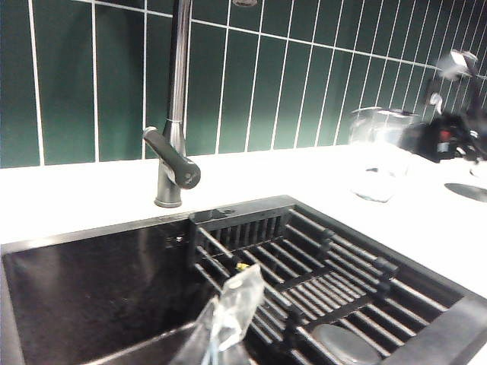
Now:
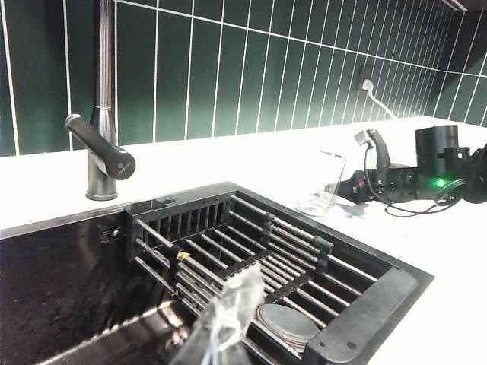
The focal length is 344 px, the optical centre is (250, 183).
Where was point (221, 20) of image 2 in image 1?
[286, 36]
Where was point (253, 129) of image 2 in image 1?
[313, 143]
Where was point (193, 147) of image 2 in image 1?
[253, 159]
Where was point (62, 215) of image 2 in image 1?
[133, 220]
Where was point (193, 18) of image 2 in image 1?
[260, 35]
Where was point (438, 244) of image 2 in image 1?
out of view
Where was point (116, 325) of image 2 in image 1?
[174, 329]
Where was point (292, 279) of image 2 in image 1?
[351, 300]
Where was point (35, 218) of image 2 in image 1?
[110, 221]
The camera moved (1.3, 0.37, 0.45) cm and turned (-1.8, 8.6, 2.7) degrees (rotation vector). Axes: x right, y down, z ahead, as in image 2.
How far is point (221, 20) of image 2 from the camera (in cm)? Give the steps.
Same point in image 1: (286, 36)
Lens distortion: small
With the camera's turn undone = (286, 36) rotated by (1.8, -8.6, -2.7) degrees = (227, 23)
Parallax in x = 227 − 221 = 6 px, too small to triangulate
Depth by eye ≈ 70.2 cm
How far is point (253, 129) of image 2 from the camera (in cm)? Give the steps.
Same point in image 1: (313, 143)
Lens distortion: small
With the camera's turn undone = (313, 143) rotated by (1.8, -8.6, -2.7) degrees = (259, 131)
Parallax in x = 259 − 253 = 6 px, too small to triangulate
Depth by eye ≈ 88.6 cm
